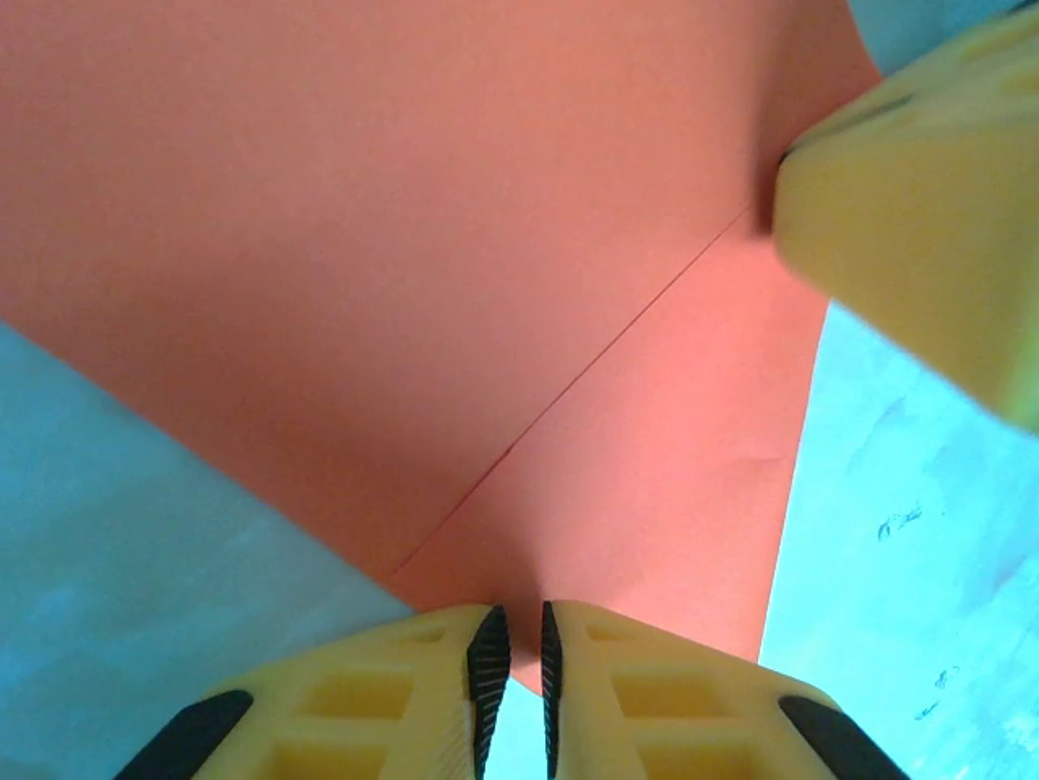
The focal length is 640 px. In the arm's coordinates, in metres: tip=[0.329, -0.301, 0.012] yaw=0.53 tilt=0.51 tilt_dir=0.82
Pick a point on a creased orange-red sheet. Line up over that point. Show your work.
Creased orange-red sheet: at (341, 236)
Going straight down, the gripper lands at: (514, 628)
Error right in the picture ≈ -0.021 m
Error up in the picture ≈ 0.057 m
Picture right, in the arm's axes = (cos(yaw), sin(yaw)) = (cos(0.53), sin(0.53)) = (0.863, 0.506)
Picture up, in the arm's axes = (-sin(yaw), cos(yaw)) = (-0.506, 0.863)
Move = error right × picture right + error up × picture up = -0.021 × (0.863, 0.506) + 0.057 × (-0.506, 0.863) = (-0.047, 0.039) m
Target = tip + move = (0.329, -0.301) + (-0.047, 0.039) = (0.282, -0.262) m
Distance to move = √((-0.047)² + 0.039²) = 0.061 m
Already lined up (within 0.02 m)? 0.061 ≥ 0.02, so no
